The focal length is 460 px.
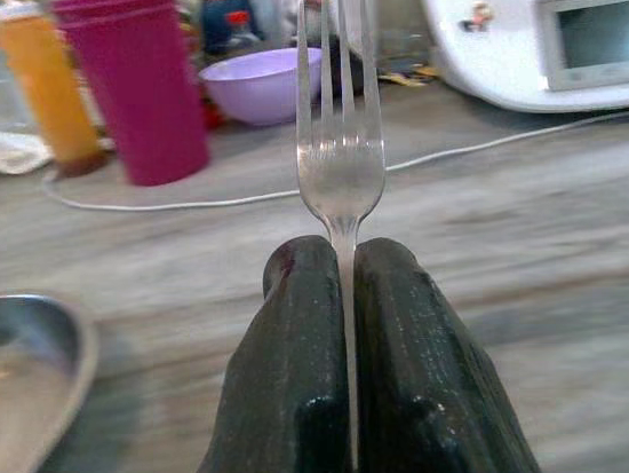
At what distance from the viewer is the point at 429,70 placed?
0.598m

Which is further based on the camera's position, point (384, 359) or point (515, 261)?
point (515, 261)

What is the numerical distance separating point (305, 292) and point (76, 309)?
183mm

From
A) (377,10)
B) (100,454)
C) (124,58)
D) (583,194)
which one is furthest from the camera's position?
(377,10)

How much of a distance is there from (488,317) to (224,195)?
0.234 meters

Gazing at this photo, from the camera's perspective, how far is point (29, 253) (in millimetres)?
344

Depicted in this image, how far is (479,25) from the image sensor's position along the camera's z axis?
1.293 ft

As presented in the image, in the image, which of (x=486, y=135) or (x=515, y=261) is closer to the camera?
(x=515, y=261)

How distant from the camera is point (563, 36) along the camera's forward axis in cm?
37.9

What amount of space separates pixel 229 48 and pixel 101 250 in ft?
1.154

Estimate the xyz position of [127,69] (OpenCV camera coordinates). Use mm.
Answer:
(-151, -135, 368)

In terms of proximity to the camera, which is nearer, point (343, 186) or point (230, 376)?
point (230, 376)

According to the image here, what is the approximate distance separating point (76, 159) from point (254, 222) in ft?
0.838

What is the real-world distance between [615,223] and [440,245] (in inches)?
3.84

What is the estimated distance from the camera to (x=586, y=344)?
199 millimetres

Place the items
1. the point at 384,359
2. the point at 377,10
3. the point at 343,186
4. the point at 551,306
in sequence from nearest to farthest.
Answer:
the point at 384,359 < the point at 343,186 < the point at 551,306 < the point at 377,10

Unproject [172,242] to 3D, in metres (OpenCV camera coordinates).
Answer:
(-0.101, 0.004, 0.326)

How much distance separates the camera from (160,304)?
264 millimetres

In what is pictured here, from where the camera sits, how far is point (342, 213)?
0.388 ft

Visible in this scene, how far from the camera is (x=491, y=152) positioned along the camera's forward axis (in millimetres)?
370

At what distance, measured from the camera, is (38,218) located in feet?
1.313

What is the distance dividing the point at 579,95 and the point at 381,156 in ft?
1.055

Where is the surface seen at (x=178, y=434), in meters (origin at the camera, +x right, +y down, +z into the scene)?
(-0.055, 0.080, 0.188)
